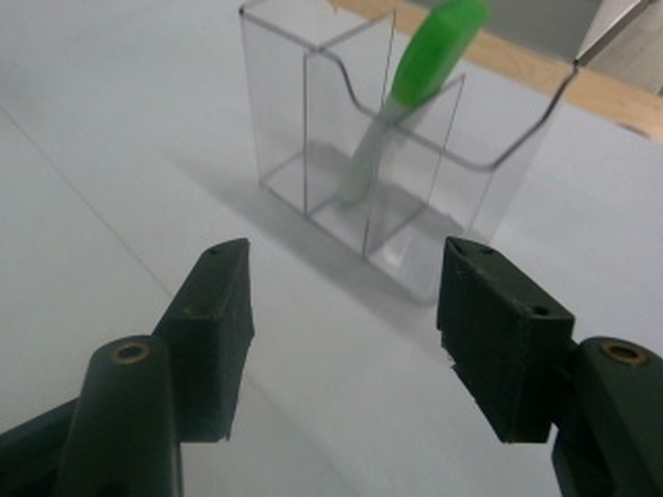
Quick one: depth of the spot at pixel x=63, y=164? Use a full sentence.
Relative to the camera, the spot at pixel x=63, y=164 sits at a depth of 0.274 m.
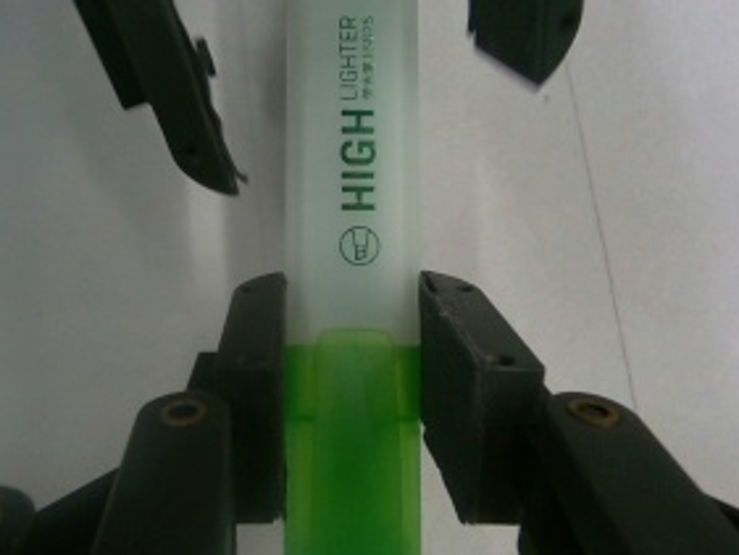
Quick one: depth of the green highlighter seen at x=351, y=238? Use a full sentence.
Relative to the camera, the green highlighter seen at x=351, y=238 sits at a depth of 0.084 m.
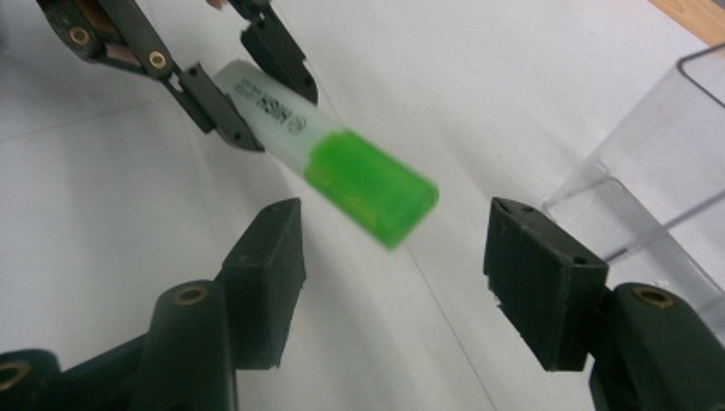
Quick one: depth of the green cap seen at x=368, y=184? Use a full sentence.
Relative to the camera, the green cap seen at x=368, y=184 sits at a depth of 0.119 m.
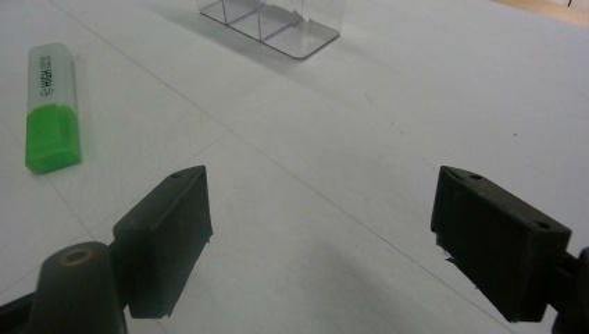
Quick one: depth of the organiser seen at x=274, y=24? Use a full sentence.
Relative to the camera, the organiser seen at x=274, y=24 sits at a depth of 0.232 m.
